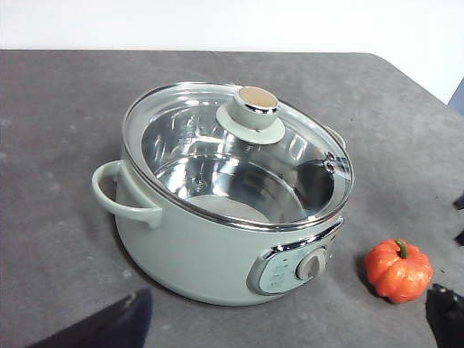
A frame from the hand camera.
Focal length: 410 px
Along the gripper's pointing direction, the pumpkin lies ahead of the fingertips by 326 mm.
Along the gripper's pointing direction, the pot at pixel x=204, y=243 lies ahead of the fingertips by 216 mm.
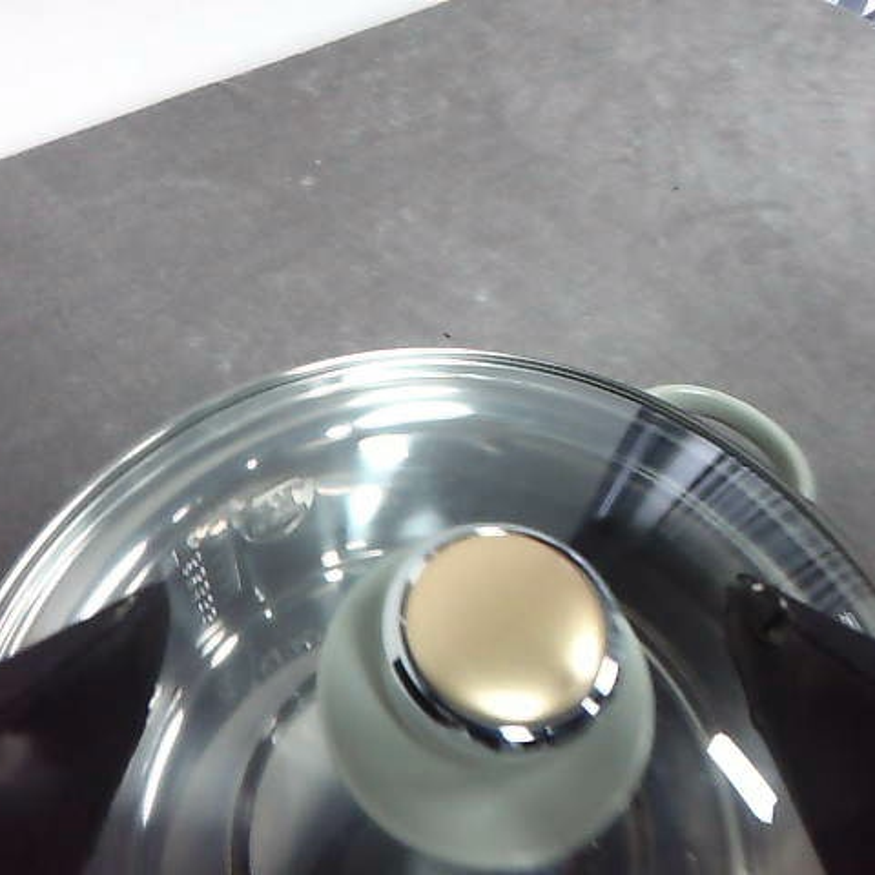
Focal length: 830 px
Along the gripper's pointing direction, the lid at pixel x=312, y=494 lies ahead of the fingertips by 128 mm.
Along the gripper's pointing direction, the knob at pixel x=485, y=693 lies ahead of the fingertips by 12 mm.
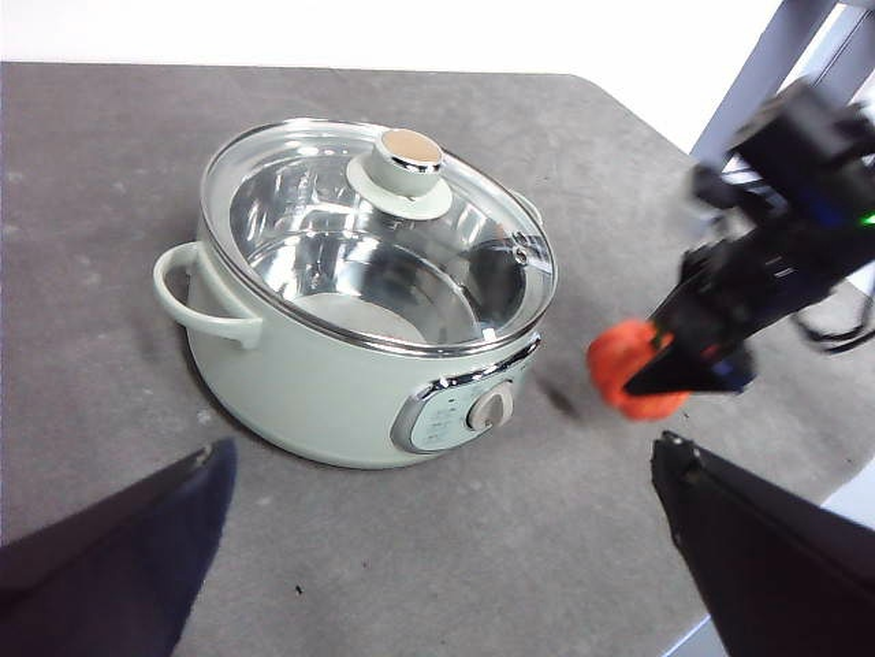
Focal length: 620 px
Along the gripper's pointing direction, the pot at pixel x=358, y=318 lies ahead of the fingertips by 385 mm.
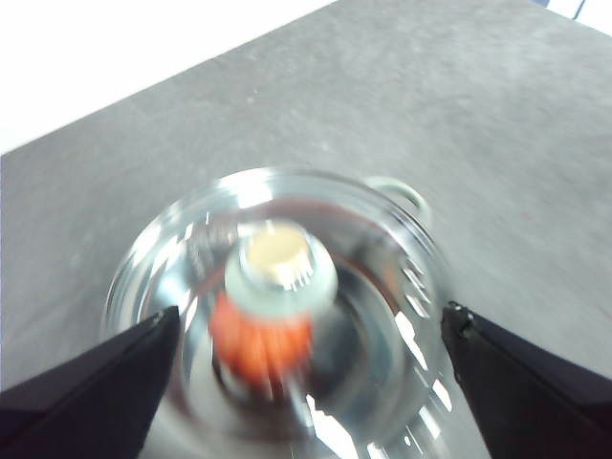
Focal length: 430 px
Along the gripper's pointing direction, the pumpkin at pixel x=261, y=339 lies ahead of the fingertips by 144 mm.
